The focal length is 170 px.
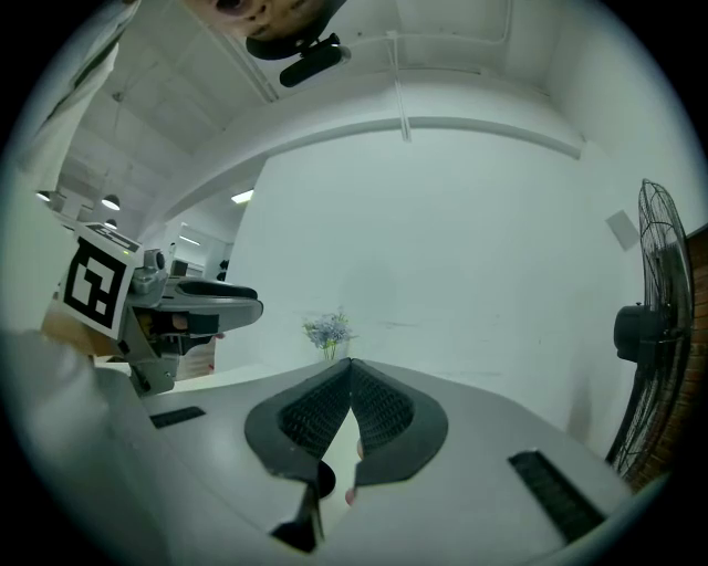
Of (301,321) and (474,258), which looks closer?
(474,258)

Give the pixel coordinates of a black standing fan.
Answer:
(652, 331)

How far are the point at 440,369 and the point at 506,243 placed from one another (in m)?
0.516

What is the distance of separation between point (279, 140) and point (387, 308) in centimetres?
136.3

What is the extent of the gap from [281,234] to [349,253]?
0.390 m

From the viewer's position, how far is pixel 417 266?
57.3 cm

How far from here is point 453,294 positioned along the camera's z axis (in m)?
0.519

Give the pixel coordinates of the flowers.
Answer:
(329, 331)

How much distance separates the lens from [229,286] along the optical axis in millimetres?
171

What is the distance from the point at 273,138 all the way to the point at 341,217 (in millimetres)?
1055

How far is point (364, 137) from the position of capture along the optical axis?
2.632 feet

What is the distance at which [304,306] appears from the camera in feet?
2.188

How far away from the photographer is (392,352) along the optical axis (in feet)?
1.766

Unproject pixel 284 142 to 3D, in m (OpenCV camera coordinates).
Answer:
(-0.487, -0.959, 0.930)

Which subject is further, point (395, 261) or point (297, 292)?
point (297, 292)

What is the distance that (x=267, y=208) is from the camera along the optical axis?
87.9 cm

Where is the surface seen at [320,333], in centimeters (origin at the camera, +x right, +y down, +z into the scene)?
(-9.0, 14.4, 42.3)

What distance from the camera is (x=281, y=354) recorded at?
65.3 centimetres

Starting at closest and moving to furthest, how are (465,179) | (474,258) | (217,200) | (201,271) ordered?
(474,258), (465,179), (217,200), (201,271)
